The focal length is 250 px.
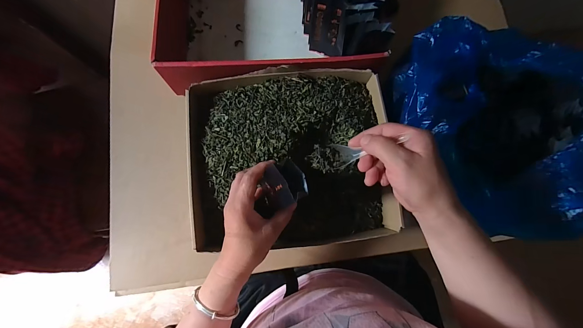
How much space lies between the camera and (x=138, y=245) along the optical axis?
0.45 m

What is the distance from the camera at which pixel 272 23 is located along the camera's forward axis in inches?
21.34

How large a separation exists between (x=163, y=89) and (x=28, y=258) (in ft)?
1.67

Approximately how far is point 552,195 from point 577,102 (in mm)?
183

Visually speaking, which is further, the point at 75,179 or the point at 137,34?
the point at 75,179

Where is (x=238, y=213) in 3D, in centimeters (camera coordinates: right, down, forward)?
(-6.6, 6.1, 31.1)

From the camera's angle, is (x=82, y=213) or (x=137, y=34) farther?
(x=82, y=213)

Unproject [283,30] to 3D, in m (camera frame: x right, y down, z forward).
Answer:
(-0.017, -0.286, 0.539)

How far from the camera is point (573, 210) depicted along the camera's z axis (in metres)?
0.38

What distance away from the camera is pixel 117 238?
17.58 inches

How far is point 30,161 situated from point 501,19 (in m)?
1.08

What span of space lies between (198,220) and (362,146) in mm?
274

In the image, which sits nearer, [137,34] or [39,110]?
[137,34]

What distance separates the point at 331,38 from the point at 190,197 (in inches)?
15.06

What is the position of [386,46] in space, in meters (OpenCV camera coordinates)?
(0.154, -0.191, 0.406)

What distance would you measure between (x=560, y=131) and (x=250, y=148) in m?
0.51

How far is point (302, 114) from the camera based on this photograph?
419mm

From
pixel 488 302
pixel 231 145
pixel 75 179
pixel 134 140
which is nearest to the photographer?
pixel 488 302

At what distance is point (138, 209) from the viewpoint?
466 millimetres

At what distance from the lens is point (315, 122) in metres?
0.41

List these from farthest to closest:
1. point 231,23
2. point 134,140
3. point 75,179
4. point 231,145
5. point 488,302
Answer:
point 75,179 → point 231,23 → point 134,140 → point 231,145 → point 488,302

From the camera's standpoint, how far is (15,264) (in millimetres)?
565

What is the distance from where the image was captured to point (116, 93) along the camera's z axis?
0.50 meters
